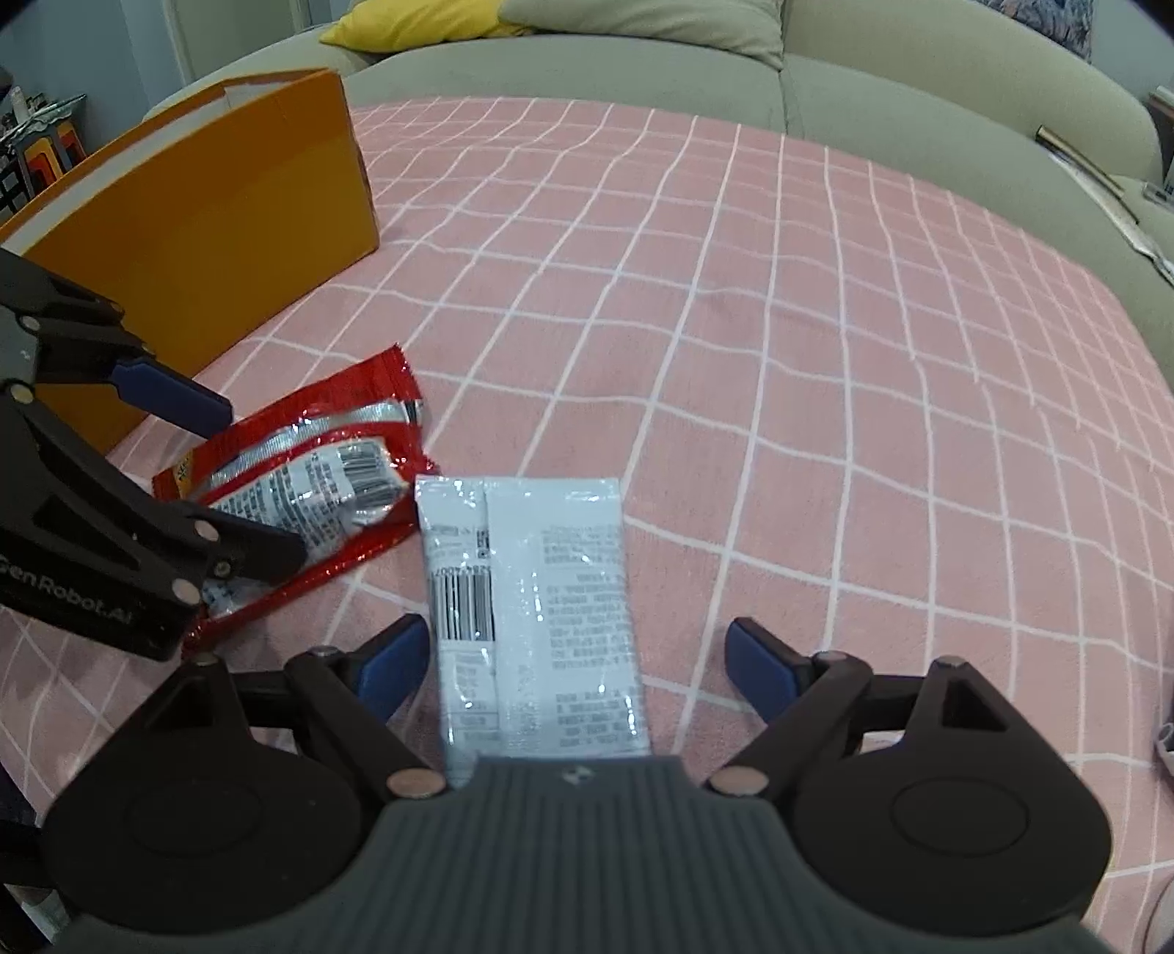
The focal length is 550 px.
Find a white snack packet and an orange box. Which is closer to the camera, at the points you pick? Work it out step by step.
White snack packet: pixel (527, 587), depth ≈ 14.5 cm
Orange box: pixel (219, 219), depth ≈ 19.3 cm
Comparison: 14.5 < 19.3
Answer: white snack packet
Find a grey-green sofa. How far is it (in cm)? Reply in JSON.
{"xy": [918, 89], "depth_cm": 64.9}
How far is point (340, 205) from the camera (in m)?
0.243
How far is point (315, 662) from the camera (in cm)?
8.4
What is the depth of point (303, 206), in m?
0.225
